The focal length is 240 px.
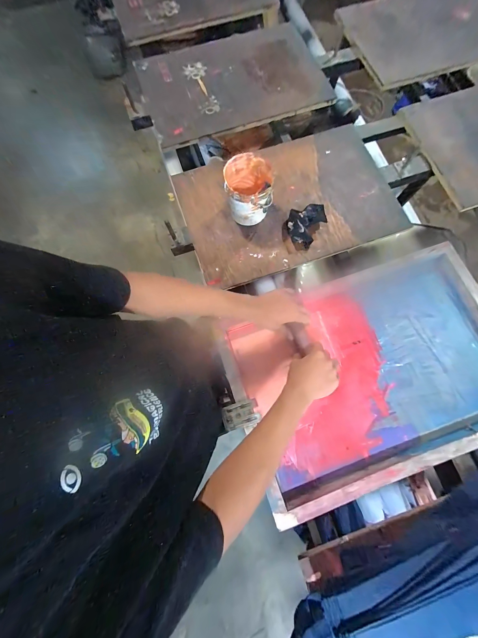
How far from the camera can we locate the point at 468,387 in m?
0.581

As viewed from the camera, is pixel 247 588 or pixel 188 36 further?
pixel 247 588

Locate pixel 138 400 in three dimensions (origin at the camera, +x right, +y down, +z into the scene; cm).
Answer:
(-13.0, 10.6, 31.5)

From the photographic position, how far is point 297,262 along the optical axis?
663 millimetres

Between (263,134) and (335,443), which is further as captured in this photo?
(263,134)

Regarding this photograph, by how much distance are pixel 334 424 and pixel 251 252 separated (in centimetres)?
48.0

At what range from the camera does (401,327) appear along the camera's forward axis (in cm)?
60.8

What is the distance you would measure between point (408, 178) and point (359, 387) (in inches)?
27.72

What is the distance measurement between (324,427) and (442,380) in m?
0.310

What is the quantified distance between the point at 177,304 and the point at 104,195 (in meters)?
1.792

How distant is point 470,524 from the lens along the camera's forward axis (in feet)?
1.530

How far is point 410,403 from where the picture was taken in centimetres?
57.2

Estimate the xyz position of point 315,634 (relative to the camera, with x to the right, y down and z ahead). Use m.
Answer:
(0.137, 0.563, 0.432)

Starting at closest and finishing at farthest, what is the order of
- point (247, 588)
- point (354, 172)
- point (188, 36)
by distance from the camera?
point (354, 172) → point (188, 36) → point (247, 588)

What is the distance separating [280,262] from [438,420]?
53.8 centimetres

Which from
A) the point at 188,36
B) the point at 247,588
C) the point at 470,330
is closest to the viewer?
the point at 470,330

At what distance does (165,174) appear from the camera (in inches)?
72.68

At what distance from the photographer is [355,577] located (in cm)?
47.3

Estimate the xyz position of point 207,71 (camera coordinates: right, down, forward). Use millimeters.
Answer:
(-112, -880, 862)

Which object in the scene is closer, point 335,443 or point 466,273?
point 335,443

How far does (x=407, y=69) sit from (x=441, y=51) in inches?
5.12

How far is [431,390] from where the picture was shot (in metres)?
0.579

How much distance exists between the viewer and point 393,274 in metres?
0.621
